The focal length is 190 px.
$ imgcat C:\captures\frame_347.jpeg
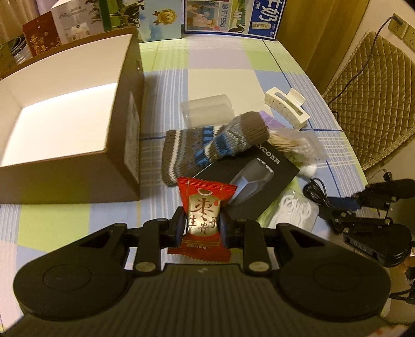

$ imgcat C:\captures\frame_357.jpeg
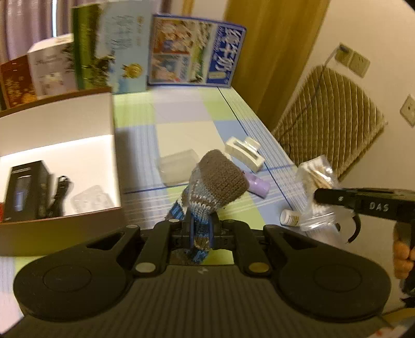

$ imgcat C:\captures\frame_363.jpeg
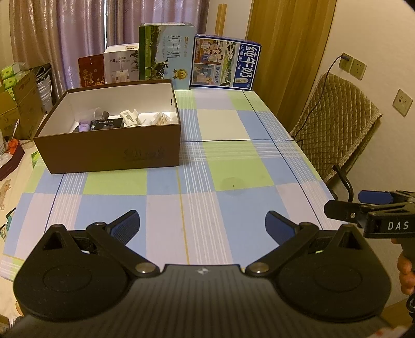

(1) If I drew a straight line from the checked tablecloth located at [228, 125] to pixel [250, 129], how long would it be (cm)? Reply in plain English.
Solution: Best guess: 7.1 cm.
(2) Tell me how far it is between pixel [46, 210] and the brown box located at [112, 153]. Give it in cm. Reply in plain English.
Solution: Estimated: 20.3 cm.
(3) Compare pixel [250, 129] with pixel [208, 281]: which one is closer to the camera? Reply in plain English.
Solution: Pixel [208, 281], I think.
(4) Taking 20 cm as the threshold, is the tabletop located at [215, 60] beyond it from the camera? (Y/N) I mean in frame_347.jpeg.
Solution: Y
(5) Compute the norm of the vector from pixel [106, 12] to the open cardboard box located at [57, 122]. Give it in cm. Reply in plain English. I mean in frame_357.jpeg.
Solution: Close to 27.6 cm.
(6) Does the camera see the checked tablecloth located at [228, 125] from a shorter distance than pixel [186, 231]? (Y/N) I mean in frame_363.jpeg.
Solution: N
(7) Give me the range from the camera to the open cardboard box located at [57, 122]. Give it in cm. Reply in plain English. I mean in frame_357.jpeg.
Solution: About 29.5 cm.
